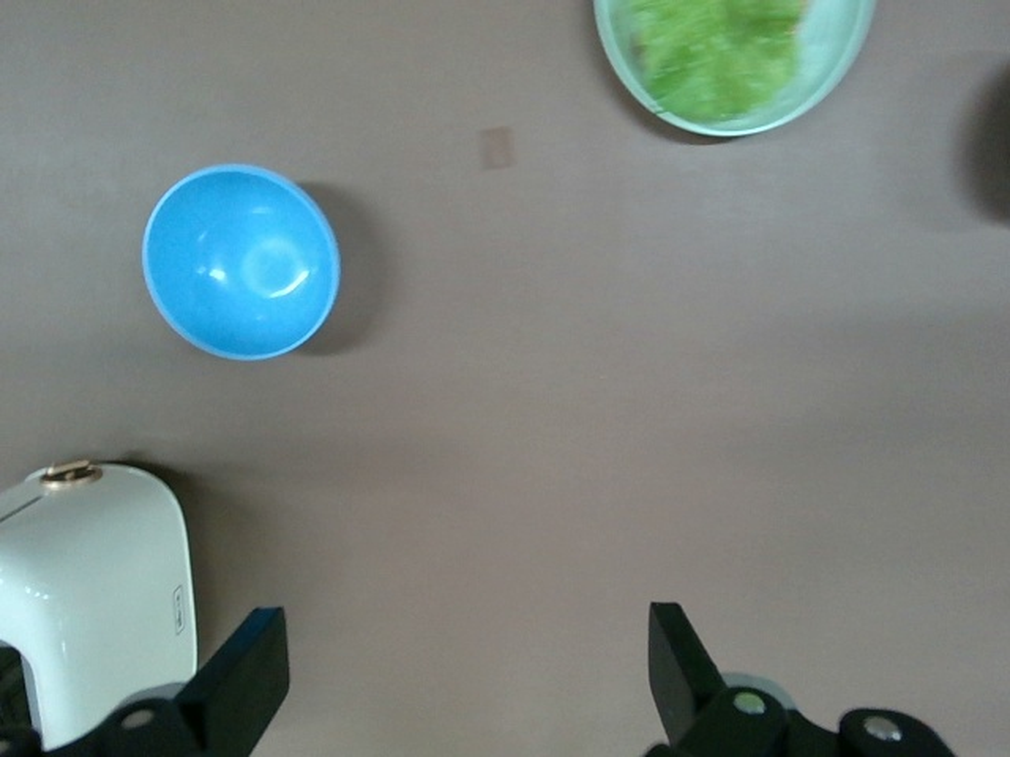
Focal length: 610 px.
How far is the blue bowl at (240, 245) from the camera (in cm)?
43.2
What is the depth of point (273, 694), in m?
0.14
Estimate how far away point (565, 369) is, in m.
0.51
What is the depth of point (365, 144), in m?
0.47
